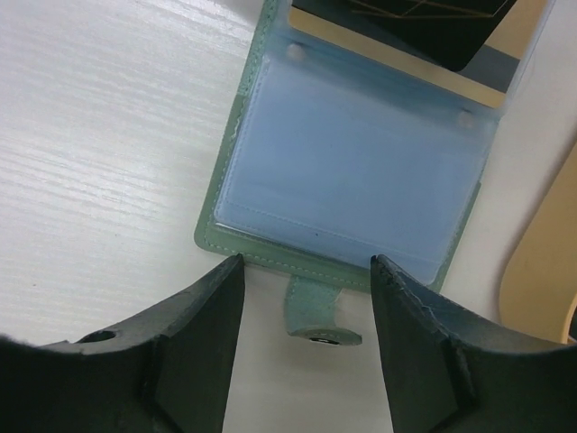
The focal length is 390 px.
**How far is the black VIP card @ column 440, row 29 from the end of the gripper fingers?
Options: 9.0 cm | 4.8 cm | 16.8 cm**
9.0 cm

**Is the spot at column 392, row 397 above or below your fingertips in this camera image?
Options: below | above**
below

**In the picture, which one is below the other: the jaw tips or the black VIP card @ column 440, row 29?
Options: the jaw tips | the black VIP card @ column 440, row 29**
the jaw tips

